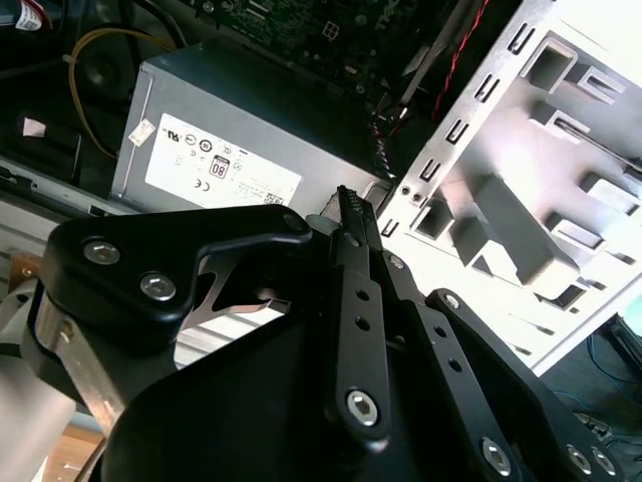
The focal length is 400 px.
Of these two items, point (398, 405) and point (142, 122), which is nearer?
point (398, 405)

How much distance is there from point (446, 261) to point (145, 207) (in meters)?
0.32

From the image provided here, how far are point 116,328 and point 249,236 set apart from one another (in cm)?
4.0

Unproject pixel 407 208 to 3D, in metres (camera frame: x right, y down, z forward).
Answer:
(0.046, -0.015, 0.207)

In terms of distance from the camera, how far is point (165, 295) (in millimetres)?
74

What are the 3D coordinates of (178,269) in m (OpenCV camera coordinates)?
(-0.029, 0.006, 0.081)

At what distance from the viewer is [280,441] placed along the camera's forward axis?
62 mm

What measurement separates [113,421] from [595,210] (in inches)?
17.38

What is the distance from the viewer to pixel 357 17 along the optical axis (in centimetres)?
29.2

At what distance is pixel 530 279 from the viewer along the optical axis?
0.26m

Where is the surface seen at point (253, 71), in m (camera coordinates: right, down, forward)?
(-0.046, -0.115, 0.275)

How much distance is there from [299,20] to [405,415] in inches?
11.84

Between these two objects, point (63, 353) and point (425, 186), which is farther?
point (425, 186)

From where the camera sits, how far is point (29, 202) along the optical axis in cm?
21.3

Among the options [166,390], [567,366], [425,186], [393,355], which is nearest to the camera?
[166,390]

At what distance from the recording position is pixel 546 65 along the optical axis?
30.1 centimetres

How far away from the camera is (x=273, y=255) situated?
0.11 m

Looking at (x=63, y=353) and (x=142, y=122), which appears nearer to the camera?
(x=63, y=353)

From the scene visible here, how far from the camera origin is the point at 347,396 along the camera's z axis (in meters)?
0.07

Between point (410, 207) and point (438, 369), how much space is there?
135 millimetres

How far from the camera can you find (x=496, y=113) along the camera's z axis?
1.117 ft

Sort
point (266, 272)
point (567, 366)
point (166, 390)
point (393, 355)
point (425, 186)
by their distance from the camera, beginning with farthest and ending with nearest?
point (567, 366) > point (425, 186) > point (266, 272) > point (393, 355) > point (166, 390)

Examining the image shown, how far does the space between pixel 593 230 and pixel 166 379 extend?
44.5 cm
